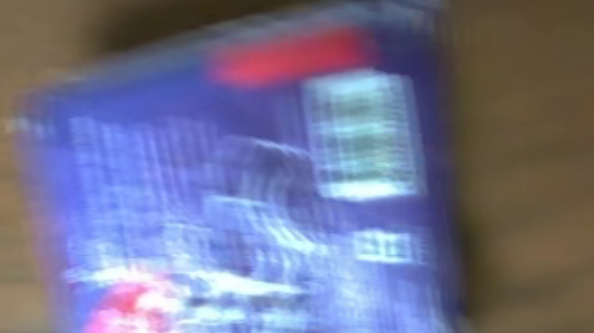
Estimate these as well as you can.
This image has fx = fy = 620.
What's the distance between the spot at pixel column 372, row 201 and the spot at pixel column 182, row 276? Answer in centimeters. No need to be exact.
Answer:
Approx. 6 cm.
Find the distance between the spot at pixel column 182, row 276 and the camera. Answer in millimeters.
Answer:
Approx. 173 mm.
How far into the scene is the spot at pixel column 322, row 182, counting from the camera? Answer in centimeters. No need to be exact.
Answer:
Approx. 17 cm.
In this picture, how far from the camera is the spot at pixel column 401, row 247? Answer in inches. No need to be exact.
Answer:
Approx. 7 in.
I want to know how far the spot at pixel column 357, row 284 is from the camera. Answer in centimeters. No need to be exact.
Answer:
Approx. 17 cm.
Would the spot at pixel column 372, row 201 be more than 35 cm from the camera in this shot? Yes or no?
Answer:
No.
